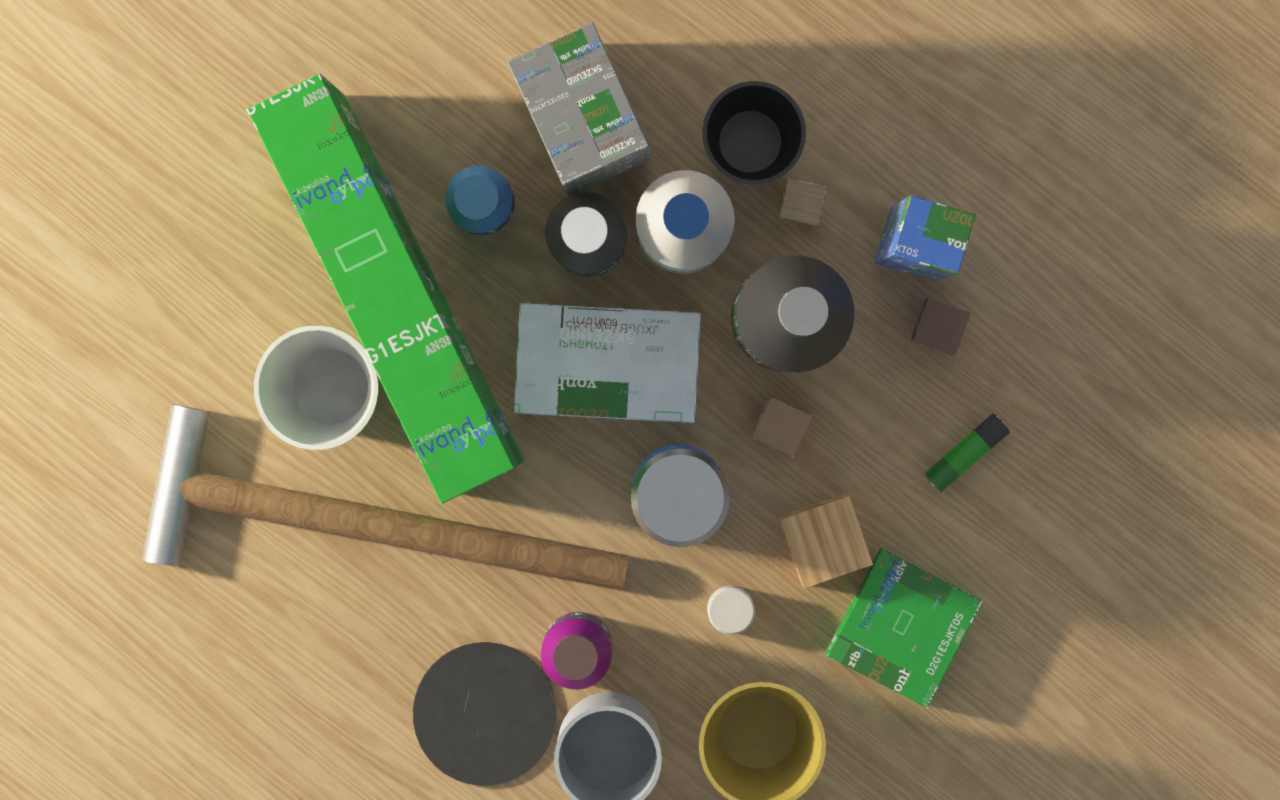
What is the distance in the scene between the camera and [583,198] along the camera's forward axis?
235.2 centimetres

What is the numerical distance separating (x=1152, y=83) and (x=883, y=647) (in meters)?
0.437

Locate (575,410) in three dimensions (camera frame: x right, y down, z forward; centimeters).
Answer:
(-4.4, 0.7, 239.8)

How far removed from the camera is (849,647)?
2.444 metres

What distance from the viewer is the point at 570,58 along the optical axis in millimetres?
2308

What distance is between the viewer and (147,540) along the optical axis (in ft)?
8.040

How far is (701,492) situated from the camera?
234.8cm

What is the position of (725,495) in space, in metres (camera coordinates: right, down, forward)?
(0.057, 0.064, 2.349)

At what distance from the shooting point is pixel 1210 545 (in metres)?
2.469

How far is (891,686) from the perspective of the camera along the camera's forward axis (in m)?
2.444

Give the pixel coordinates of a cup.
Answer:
[754, 132]

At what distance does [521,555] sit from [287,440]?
19.5cm

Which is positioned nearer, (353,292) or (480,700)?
(353,292)

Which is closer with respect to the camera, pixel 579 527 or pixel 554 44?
pixel 554 44

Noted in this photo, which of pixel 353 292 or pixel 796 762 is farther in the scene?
pixel 796 762

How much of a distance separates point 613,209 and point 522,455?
21.0 centimetres

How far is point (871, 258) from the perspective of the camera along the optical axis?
8.096 feet

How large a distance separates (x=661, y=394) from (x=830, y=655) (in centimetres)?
22.1

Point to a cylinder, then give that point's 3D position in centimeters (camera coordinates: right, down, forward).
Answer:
(731, 610), at (6.4, 14.6, 244.4)
